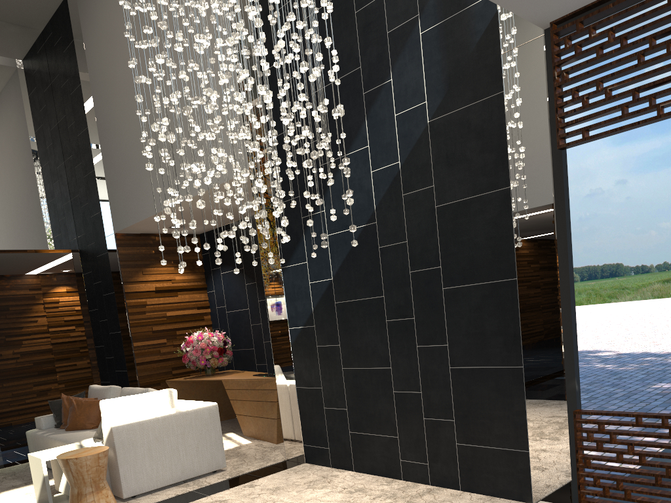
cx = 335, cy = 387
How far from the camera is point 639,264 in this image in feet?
9.88

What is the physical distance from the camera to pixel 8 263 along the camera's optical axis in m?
9.23

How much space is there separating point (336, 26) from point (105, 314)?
5.54m

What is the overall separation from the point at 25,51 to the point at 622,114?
28.2 feet

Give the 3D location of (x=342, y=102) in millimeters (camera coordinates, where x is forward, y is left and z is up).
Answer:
(4325, -53, 2180)

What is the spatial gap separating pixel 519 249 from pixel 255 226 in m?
4.72

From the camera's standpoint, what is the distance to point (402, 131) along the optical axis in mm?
3975

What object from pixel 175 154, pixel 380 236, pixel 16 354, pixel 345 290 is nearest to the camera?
pixel 380 236

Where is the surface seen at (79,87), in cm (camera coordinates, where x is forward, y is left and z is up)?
(765, 346, 406)

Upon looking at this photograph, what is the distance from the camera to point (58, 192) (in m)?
8.42

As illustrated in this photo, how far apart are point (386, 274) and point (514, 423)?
4.81 ft

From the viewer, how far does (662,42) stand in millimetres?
2679

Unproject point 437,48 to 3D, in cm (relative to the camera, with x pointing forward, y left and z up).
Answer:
(367, -66, 220)

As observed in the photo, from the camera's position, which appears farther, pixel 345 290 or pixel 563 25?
pixel 345 290

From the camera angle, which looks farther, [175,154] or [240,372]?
[240,372]

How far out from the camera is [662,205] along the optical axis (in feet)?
9.48

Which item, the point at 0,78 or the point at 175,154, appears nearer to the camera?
the point at 175,154

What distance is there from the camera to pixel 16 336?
10.7 metres

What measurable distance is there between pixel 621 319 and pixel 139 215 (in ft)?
19.3

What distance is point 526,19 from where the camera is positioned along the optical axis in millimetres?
2975

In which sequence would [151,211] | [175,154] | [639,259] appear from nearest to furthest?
[639,259] → [175,154] → [151,211]

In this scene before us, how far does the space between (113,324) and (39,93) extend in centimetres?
355

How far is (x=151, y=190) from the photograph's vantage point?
6.70 metres
